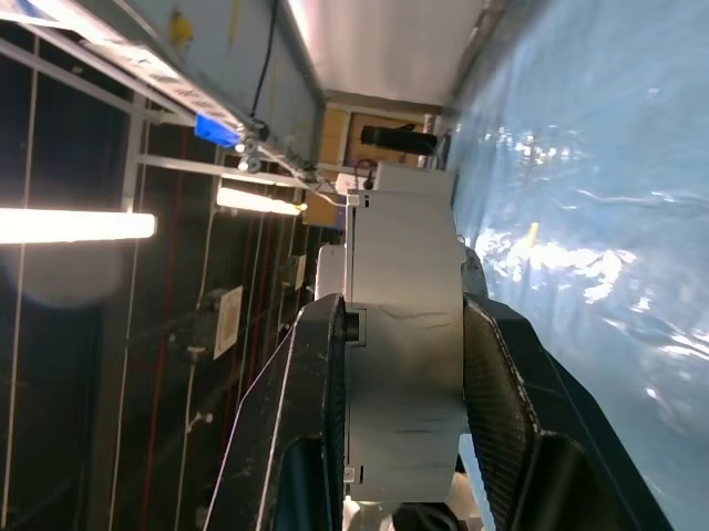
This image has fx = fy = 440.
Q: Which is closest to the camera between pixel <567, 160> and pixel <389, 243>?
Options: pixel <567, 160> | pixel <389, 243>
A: pixel <389, 243>
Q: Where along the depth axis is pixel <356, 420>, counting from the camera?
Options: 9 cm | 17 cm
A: 9 cm
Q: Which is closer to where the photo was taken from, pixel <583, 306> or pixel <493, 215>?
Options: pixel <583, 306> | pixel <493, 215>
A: pixel <583, 306>
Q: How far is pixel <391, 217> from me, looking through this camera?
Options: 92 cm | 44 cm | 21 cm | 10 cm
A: 10 cm
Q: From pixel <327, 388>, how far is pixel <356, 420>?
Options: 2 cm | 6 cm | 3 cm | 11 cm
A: 3 cm
